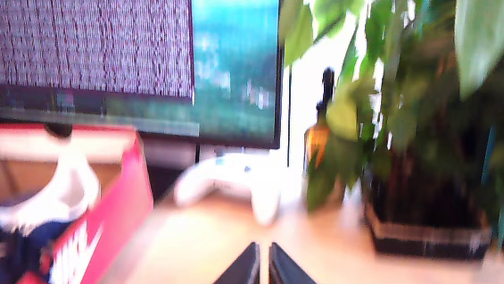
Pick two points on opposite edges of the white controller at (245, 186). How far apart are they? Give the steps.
Real size ~ 14.6 cm
Edge pixels: (184, 172), (280, 194)
Apparent size = sqrt((280 - 184)**2 + (194 - 172)**2) = 98 px
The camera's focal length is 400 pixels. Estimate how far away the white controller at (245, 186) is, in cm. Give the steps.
Depth = focal length * real size / apparent size = 400 * 14.6 / 98 = 59.6 cm
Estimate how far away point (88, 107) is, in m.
0.51
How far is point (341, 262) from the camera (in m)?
0.46
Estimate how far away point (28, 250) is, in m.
0.34
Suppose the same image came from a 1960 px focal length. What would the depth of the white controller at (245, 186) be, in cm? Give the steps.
Depth = focal length * real size / apparent size = 1960 * 14.6 / 98 = 292.0 cm
